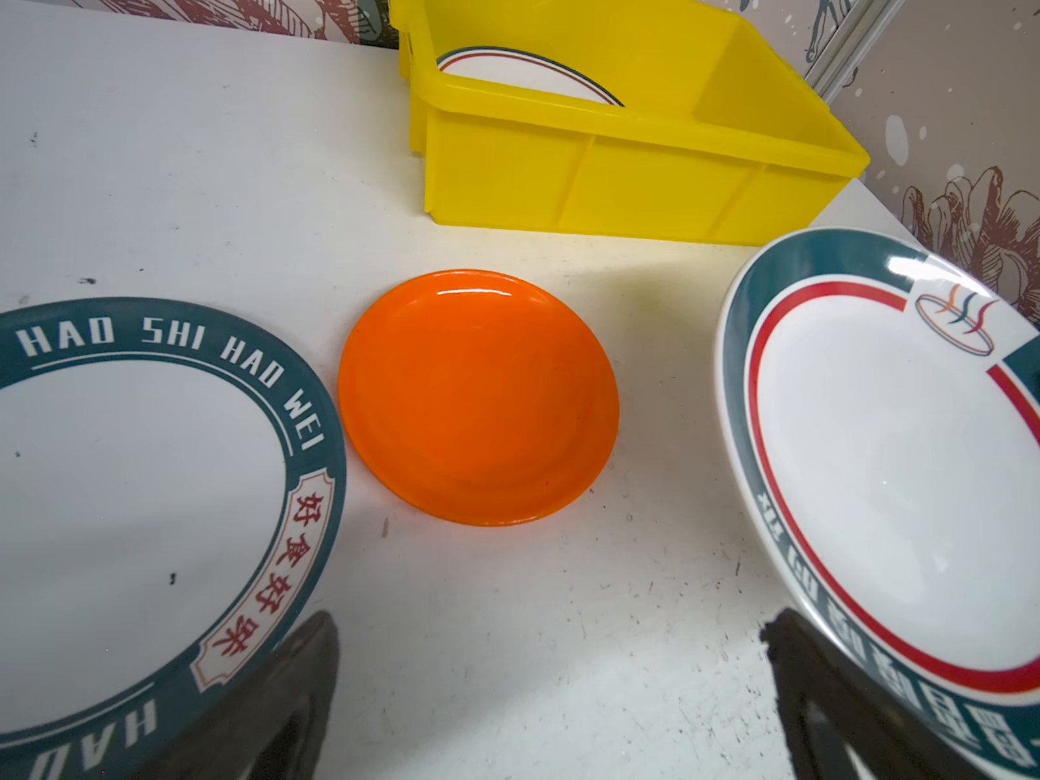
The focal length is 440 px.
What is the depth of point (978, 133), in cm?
53.2
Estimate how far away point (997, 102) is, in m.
0.51
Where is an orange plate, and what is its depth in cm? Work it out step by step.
Location: (478, 396)
Edges: (343, 355), (614, 441)
Span in the image = sqrt((614 - 343)**2 + (441 - 355)**2) = 284 px
Physical span ~ 15.0 cm
Depth = focal length * physical span / span in the image = 440 * 15.0 / 284 = 23.2 cm
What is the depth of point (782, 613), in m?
0.09
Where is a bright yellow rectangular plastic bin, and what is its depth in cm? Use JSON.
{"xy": [721, 155], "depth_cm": 32.0}
